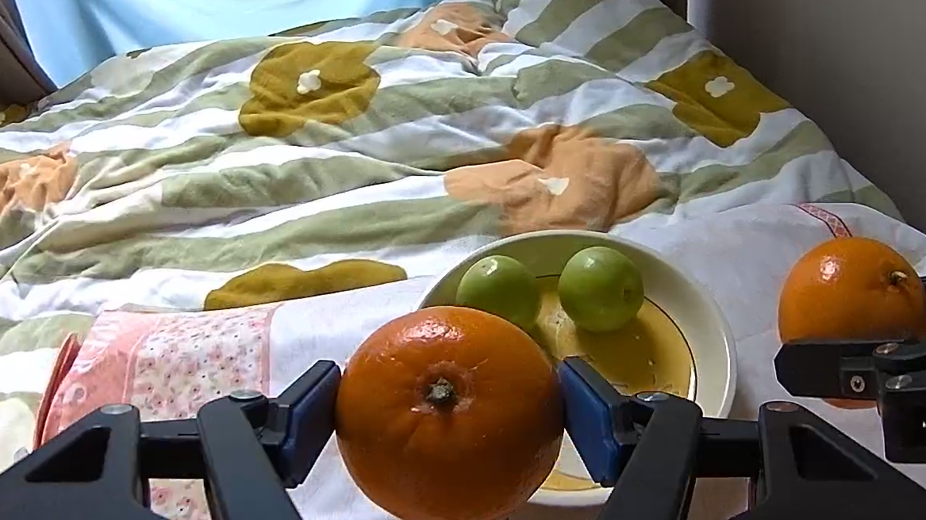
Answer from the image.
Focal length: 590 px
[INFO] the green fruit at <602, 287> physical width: 0.053 metres
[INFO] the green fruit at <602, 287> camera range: 0.351 metres
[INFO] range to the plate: 0.360 metres
